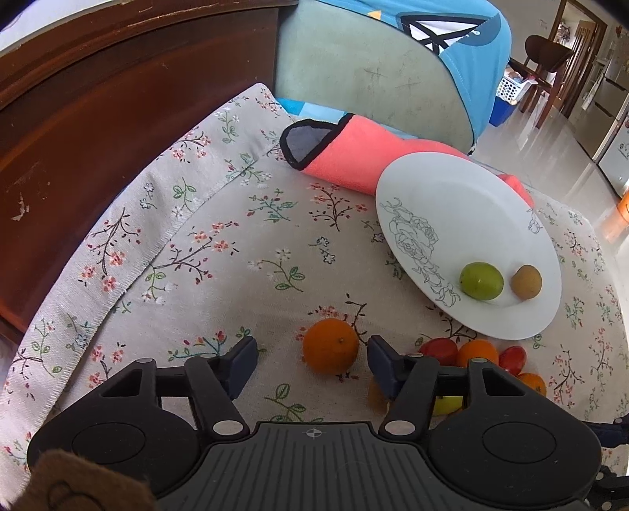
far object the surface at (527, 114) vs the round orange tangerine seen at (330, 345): the surface at (527, 114)
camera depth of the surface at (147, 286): 7.1in
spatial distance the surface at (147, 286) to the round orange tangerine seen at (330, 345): 5.2in
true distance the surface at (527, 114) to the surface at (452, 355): 112.0in
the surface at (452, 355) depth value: 6.3in
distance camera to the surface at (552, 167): 48.6in
